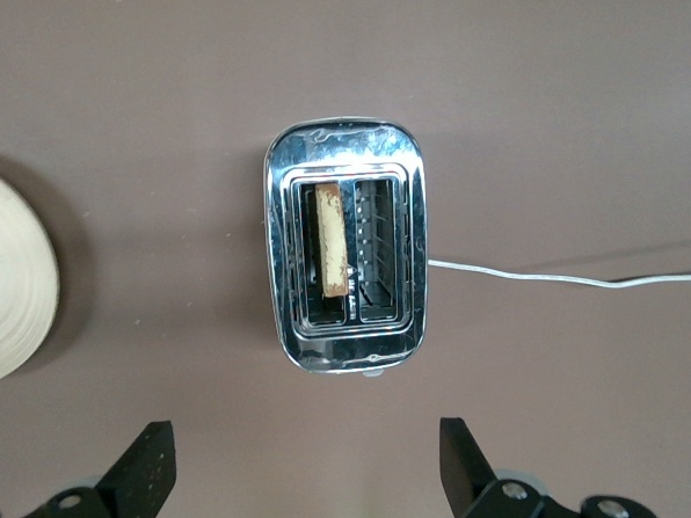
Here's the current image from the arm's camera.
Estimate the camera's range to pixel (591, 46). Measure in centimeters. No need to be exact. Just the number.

60

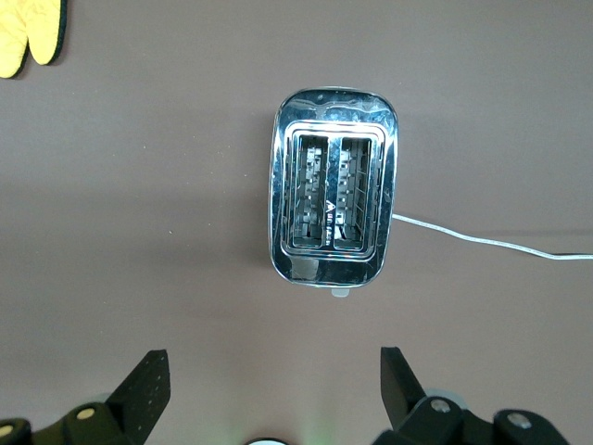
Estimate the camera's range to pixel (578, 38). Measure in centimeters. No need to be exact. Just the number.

56

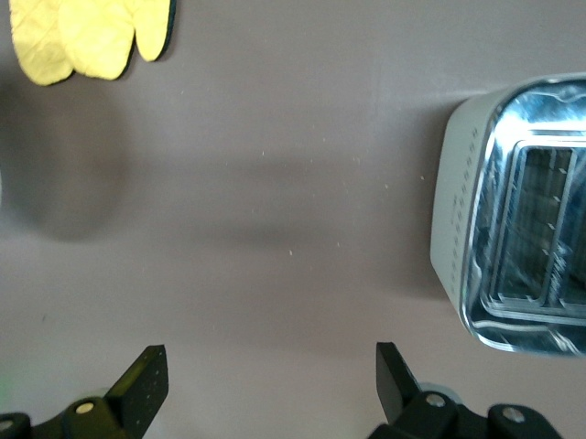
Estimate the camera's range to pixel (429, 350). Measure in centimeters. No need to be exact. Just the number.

54

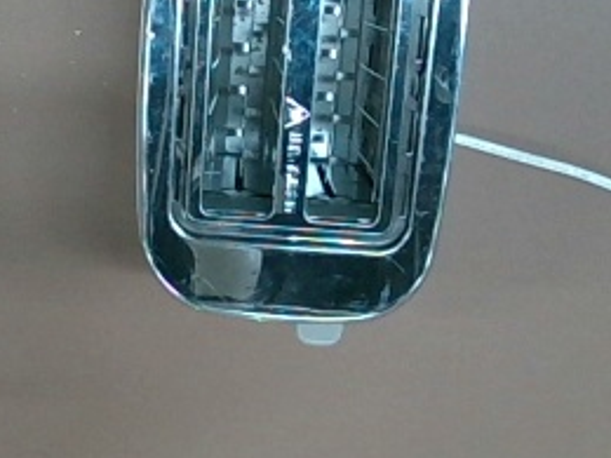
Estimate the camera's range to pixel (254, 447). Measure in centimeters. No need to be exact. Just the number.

69

